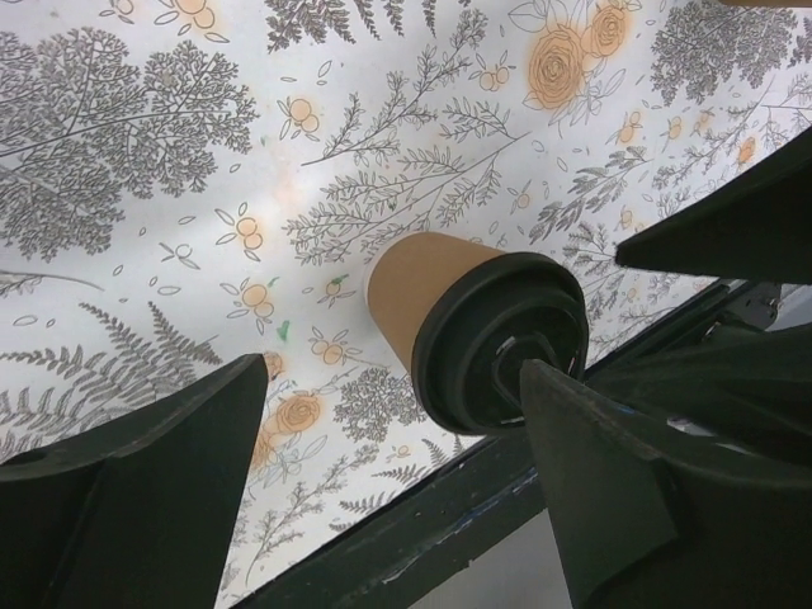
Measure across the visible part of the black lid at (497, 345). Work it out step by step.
Physical size ≈ 8.5 cm
Endpoints: (424, 406), (577, 280)
Apparent size = √((577 − 424)² + (406 − 280)²) = 198 px
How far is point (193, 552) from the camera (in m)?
0.100
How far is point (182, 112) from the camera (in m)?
0.212
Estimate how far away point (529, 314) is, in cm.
20.1
